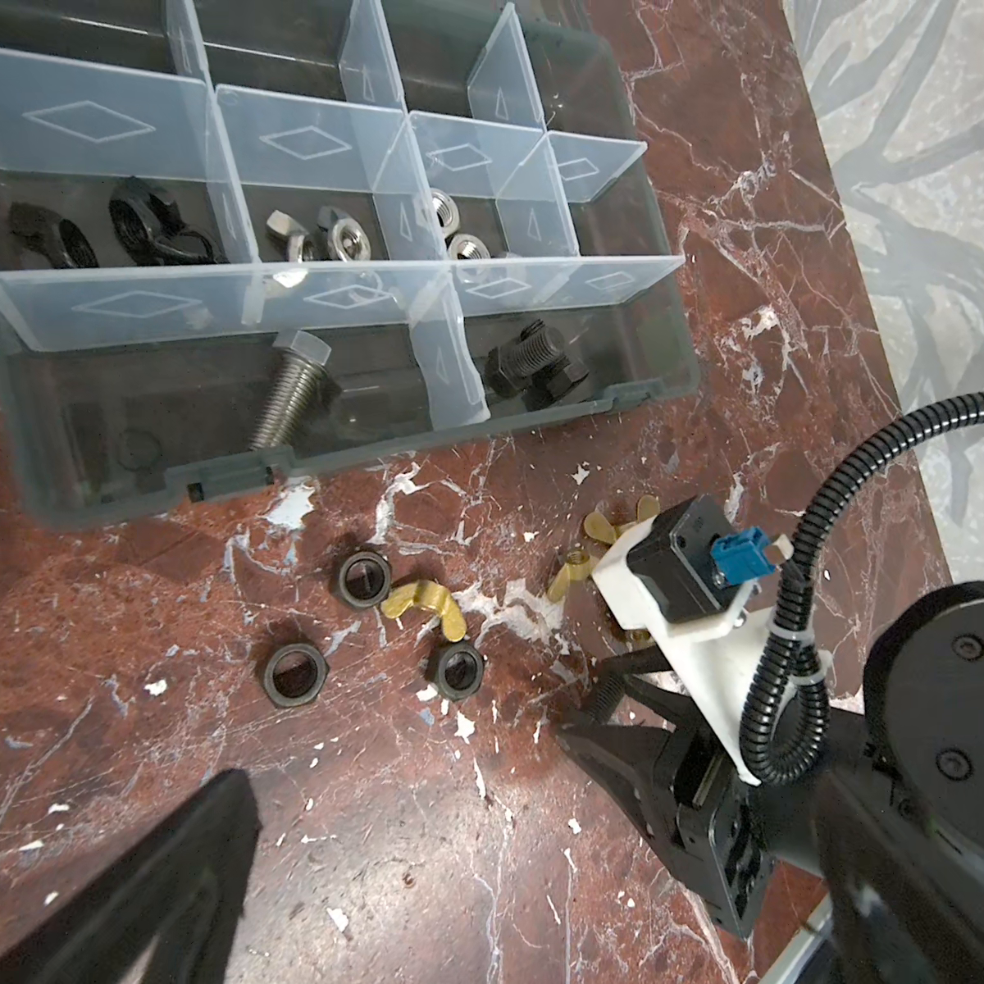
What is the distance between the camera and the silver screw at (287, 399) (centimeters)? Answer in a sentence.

It's roughly 22.7 cm from the lens.

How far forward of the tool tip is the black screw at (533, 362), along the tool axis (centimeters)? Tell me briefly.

22.0 cm ahead.

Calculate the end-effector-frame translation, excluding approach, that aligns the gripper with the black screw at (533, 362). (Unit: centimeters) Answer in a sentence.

Slide 0.0 cm left and 1.5 cm up.

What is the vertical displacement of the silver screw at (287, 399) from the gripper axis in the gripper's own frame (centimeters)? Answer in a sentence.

That's 1.7 cm up, gripper frame.

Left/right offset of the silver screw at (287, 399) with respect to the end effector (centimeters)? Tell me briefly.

10.2 cm left, approximately.

